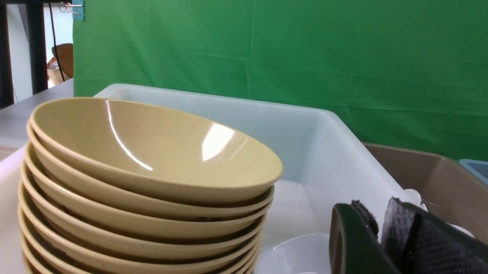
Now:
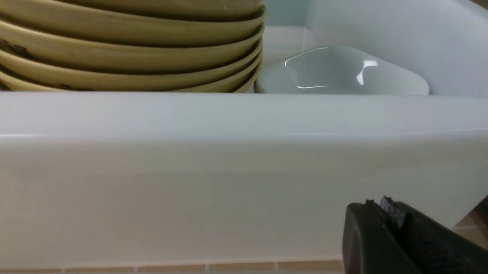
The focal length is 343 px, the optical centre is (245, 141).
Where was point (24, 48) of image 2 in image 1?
[64, 253]
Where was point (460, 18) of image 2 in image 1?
hidden
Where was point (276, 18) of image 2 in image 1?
hidden
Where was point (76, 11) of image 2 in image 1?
[115, 239]
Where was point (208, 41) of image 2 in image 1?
[215, 254]
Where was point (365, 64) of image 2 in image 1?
hidden
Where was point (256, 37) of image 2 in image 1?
[255, 240]
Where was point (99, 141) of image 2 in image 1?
out of view
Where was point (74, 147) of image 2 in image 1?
out of view
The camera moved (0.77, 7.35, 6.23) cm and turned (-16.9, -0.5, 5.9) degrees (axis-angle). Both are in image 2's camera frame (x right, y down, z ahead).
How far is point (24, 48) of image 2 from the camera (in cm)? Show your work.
In image 1: (64, 253)
Lens distortion: small
Without the rotation = (64, 253) rotated by (16.9, 0.5, -5.9) degrees = (84, 164)
Disparity in y = 164 - 48 = 116 px
Pixels from centre = 164 - 141 = 23 px
Depth = (focal length · move down - pixels from centre · move ahead) / disparity = (343 · 7.35 - 23 · 6.23) / 116 = (2521.05 - 143.29) / 116 = 2377.76 / 116 = 20.5 cm
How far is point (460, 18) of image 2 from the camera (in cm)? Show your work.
In image 1: hidden, so can't triangulate
Estimated depth ≈ 26.0 cm
